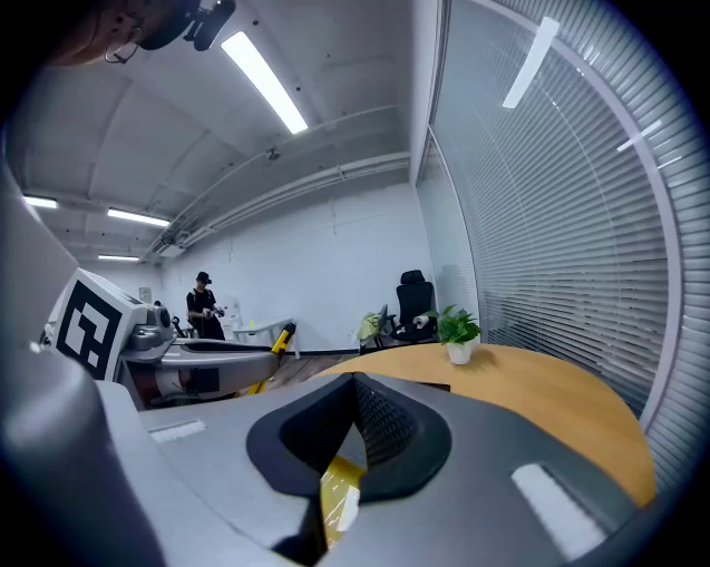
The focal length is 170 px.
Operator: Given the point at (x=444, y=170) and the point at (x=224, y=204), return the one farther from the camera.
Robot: point at (x=224, y=204)
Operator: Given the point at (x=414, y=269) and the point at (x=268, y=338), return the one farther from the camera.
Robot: point at (x=268, y=338)
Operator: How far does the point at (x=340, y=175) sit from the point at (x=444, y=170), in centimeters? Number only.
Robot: 153
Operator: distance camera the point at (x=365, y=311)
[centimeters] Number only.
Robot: 260
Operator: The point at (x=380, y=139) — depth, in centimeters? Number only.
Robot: 223
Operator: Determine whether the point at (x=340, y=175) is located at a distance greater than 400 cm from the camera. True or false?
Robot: false
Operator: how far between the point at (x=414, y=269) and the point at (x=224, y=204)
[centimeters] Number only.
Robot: 407
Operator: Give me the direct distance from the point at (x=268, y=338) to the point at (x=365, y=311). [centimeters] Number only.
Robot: 198
